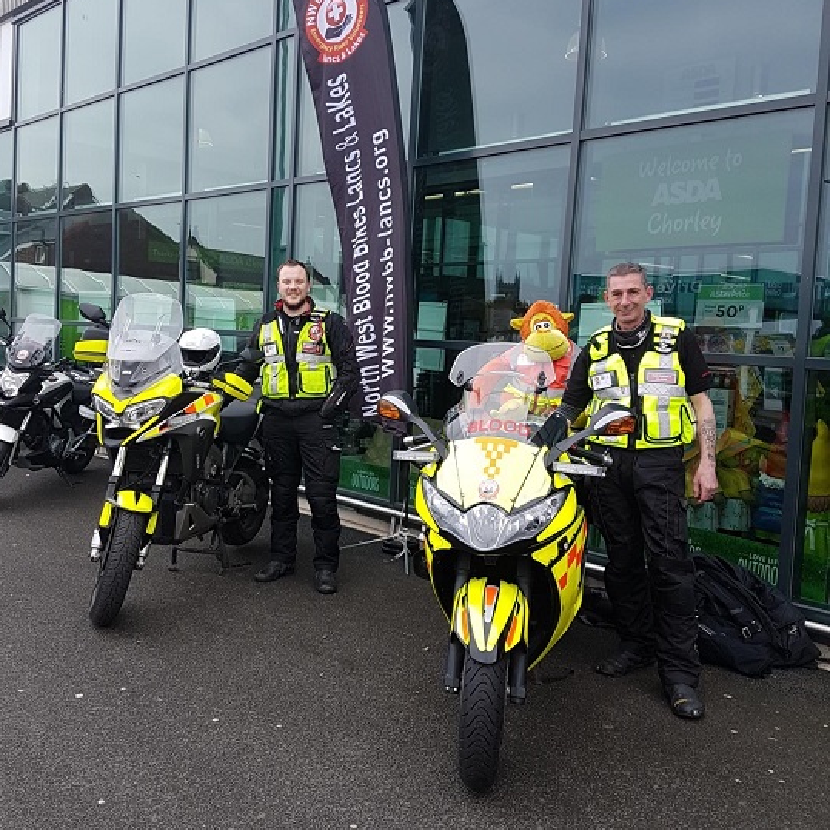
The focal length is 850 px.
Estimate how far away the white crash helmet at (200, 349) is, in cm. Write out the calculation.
Opposite edges: (200, 327), (200, 371)
Actual size ≈ 26.9 cm
Size in the image = 371 - 327 = 44 px
Distance = focal length · actual size / size in the image = 850 · 26.9 / 44 = 519.7 cm
